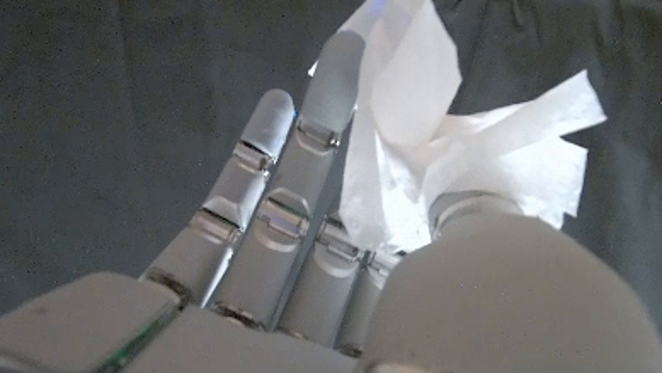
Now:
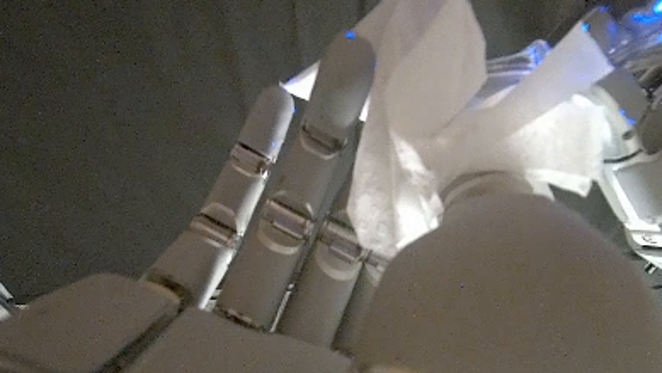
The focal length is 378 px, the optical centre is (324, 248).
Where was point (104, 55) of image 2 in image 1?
[172, 204]
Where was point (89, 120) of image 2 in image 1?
[137, 258]
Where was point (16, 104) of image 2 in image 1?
[71, 233]
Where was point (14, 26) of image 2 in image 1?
[98, 168]
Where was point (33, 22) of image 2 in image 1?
[116, 168]
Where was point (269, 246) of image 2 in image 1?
moved
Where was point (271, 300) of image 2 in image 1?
moved
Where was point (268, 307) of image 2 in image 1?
moved
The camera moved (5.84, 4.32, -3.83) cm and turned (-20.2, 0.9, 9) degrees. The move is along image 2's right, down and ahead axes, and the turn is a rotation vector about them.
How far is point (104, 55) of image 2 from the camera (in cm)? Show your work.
In image 1: (172, 204)
Lens distortion: small, but non-square pixels can throw off triangulation
Estimated depth ≈ 49.5 cm
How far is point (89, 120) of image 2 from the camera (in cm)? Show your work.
In image 1: (137, 258)
Lens distortion: small, but non-square pixels can throw off triangulation
Estimated depth ≈ 55.6 cm
